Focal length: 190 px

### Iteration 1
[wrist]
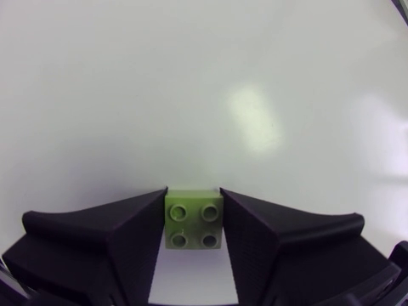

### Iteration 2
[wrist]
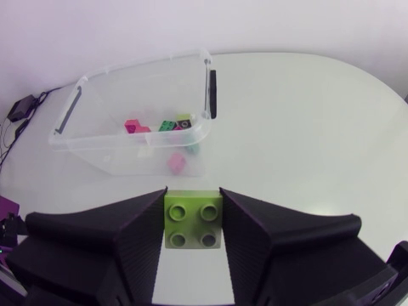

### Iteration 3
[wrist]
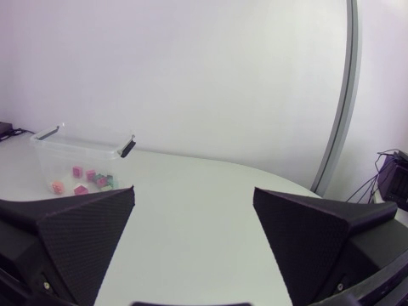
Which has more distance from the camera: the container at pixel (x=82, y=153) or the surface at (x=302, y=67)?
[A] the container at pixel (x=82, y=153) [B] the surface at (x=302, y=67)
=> [B]
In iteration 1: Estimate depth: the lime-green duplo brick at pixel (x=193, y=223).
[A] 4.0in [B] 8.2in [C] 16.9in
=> [A]
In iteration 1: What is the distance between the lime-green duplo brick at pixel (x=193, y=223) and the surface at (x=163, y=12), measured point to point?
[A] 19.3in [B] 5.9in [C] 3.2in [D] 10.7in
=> [B]
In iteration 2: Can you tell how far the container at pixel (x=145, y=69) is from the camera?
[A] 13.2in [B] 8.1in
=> [A]
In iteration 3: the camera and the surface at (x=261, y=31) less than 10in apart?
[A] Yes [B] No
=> [B]
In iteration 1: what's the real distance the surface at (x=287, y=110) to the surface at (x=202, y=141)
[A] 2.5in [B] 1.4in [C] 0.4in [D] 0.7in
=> [A]
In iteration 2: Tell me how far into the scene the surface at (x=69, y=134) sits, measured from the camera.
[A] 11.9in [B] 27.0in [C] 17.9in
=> [A]
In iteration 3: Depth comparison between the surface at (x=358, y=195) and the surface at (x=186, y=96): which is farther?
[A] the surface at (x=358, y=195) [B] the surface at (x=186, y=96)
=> [A]
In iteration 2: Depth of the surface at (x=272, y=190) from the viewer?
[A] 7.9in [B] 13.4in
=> [B]
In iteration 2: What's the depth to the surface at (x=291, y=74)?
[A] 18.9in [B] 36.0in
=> [A]
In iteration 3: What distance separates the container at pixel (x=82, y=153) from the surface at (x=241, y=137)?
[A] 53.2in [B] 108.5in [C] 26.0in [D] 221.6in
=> [C]
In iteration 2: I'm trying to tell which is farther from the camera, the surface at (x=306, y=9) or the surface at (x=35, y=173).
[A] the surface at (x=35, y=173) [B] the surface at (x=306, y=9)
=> [A]
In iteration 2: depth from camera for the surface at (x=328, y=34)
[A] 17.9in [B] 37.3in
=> [A]
